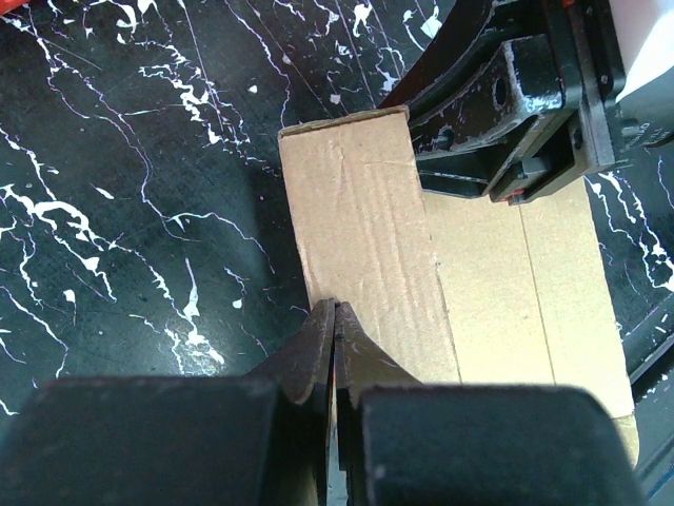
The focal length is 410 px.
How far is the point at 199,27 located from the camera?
23.2cm

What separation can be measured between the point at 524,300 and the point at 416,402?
260 mm

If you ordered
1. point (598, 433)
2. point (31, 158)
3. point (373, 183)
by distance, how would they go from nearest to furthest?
point (598, 433), point (373, 183), point (31, 158)

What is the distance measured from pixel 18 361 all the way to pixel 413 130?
23.7 centimetres

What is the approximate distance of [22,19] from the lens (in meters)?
0.215

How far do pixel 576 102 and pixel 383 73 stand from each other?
0.166 metres

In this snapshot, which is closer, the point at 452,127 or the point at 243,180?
the point at 452,127

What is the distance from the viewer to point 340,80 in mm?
249

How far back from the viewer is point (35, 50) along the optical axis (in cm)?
21.7

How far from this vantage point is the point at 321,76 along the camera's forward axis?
247mm

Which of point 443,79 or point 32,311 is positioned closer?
point 443,79

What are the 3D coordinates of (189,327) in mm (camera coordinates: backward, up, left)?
(-237, -41, 87)

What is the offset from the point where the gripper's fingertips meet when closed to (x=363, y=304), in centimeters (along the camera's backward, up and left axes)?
(-0.9, 0.1, -1.2)

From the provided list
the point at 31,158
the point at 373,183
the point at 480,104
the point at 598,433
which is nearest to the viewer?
the point at 598,433

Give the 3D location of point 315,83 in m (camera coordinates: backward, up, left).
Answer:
(-0.246, 0.104, 0.014)

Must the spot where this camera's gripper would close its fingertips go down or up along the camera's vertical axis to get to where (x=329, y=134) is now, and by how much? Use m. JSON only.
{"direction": "up", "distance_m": 0.066}

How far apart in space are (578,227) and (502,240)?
2.14 inches

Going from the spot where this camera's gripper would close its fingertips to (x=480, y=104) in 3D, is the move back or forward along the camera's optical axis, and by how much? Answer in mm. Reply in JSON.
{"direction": "back", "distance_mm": 19}

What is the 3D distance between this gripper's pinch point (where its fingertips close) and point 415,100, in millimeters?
89

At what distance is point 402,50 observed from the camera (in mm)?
256

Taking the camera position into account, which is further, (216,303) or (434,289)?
(216,303)

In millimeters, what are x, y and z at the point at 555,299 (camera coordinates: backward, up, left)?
(-265, -28, -141)

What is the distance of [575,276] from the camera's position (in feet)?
0.876

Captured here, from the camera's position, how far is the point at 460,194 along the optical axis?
8.08 inches

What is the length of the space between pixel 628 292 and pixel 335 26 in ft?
0.896

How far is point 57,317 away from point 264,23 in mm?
204

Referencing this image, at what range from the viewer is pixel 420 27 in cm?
25.8
